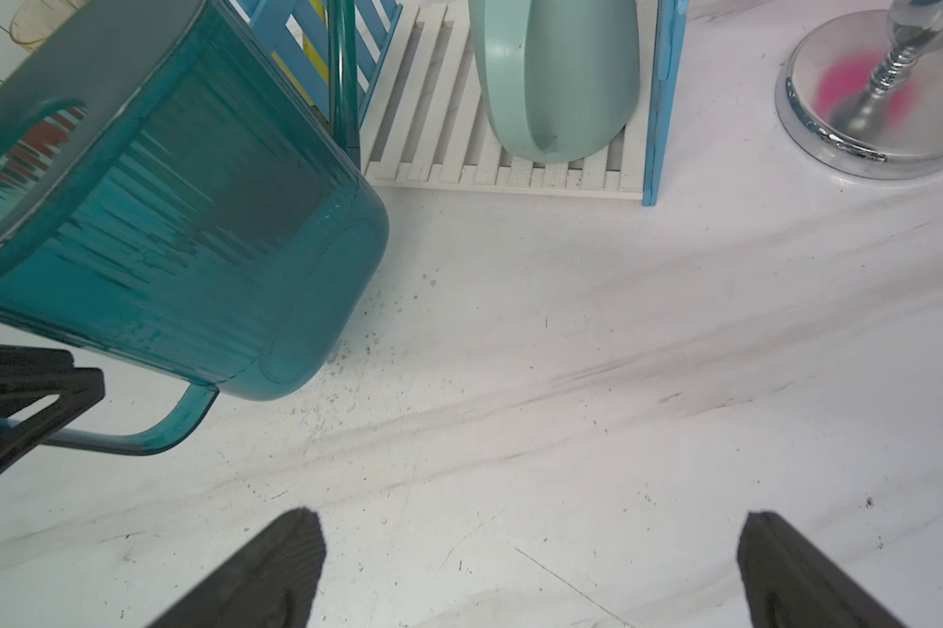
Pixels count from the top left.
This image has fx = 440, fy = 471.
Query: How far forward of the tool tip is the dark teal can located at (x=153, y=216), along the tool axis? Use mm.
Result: Approx. 115 mm.
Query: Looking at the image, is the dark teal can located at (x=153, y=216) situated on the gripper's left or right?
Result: Left.
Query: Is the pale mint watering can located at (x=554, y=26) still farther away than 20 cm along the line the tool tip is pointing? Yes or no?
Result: Yes.
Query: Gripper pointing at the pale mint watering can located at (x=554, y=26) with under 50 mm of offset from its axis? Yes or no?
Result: No.
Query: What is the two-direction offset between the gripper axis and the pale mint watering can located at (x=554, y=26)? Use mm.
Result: Right 9 mm, up 99 mm.
